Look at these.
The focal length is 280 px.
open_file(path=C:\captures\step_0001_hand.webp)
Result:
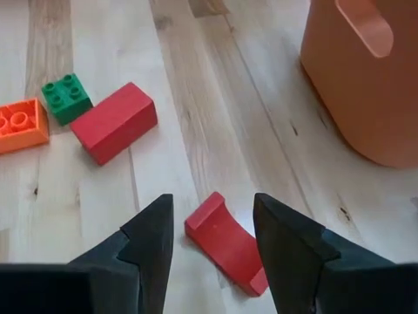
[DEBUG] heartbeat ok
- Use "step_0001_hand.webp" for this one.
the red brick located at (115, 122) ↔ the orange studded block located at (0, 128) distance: 3.6 inches
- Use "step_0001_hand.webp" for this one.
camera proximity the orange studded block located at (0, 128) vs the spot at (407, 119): the spot at (407, 119)
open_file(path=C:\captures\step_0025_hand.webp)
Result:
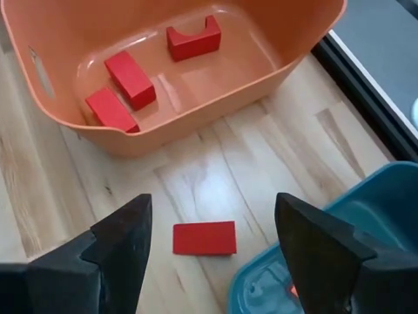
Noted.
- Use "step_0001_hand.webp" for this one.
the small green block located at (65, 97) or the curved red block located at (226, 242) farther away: the small green block
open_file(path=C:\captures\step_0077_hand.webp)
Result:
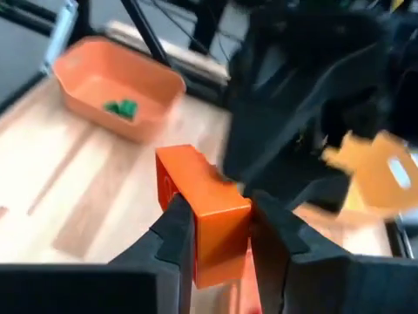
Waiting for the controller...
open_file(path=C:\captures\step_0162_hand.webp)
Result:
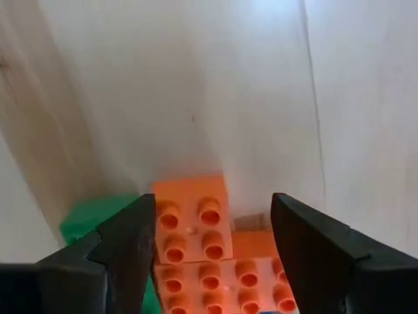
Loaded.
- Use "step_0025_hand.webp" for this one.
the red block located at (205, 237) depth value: 10.9 inches
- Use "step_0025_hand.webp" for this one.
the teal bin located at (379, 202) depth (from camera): 11.7 inches
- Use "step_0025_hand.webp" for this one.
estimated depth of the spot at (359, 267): 2.4 inches
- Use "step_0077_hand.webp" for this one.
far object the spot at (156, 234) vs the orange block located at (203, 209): the orange block located at (203, 209)
